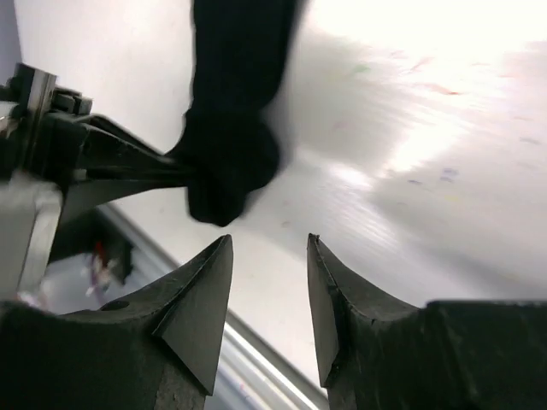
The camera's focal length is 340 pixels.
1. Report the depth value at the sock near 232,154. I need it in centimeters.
24.1 cm
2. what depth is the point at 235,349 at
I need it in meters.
0.301 m
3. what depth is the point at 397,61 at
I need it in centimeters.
15.9 cm
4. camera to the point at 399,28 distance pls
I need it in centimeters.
15.5 cm
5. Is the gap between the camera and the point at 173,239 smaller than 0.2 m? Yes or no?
no
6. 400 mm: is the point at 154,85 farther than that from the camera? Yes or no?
no
